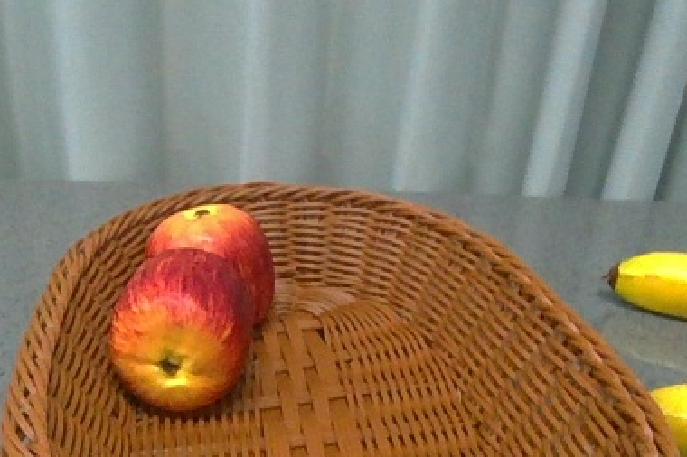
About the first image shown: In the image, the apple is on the left.
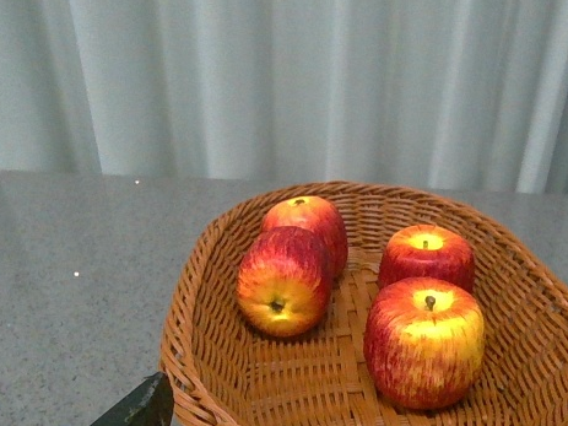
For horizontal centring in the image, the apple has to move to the left.
